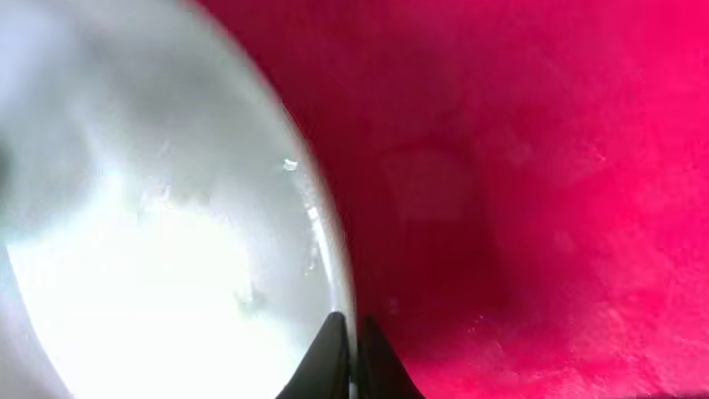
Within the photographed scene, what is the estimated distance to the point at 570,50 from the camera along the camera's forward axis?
0.238 feet

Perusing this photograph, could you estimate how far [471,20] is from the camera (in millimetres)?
79

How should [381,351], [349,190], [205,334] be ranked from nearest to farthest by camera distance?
[381,351] → [349,190] → [205,334]

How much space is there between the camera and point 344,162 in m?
0.094

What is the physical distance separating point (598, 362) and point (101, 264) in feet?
0.495

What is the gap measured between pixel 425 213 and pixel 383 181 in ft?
0.042

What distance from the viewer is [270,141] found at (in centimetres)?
10.2

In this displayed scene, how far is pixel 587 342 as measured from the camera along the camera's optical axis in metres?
0.079

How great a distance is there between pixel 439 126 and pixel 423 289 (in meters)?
0.040

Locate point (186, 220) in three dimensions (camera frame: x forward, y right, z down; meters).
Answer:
(0.114, -0.053, 0.007)

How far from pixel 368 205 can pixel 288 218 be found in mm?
24

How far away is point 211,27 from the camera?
0.335 ft

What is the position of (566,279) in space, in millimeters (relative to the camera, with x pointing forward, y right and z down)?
(79, 45, 17)

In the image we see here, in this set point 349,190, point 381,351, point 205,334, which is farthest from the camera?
point 205,334

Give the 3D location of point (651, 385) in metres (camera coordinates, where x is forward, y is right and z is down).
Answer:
(0.076, 0.062, 0.039)

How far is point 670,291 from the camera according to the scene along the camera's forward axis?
7.3cm

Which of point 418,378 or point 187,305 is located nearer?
point 418,378

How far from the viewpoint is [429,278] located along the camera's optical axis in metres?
0.090

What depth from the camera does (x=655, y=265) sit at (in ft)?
0.239

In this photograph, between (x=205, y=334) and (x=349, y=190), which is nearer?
(x=349, y=190)

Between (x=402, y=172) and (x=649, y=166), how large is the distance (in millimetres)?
49

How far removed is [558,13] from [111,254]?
148 mm

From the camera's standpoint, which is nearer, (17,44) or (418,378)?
(418,378)
